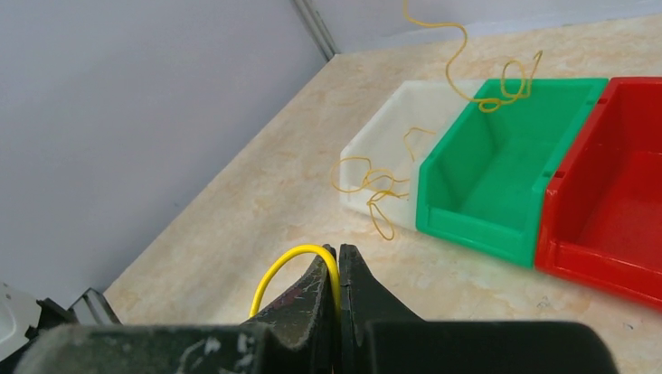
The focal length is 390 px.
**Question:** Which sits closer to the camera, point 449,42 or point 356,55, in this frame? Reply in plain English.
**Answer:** That's point 449,42.

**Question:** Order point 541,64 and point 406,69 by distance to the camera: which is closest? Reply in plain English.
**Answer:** Closer: point 541,64

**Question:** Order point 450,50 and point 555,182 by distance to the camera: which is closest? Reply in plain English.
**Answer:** Closer: point 555,182

